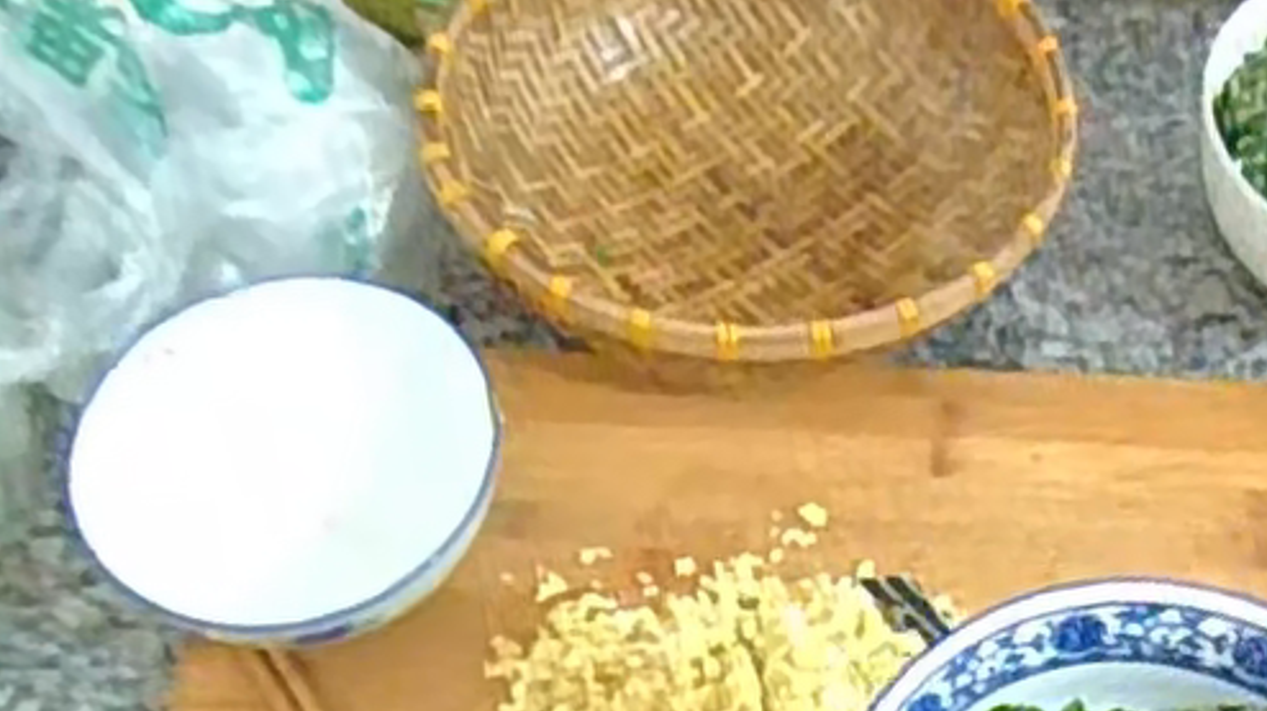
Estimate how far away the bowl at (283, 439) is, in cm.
61.1
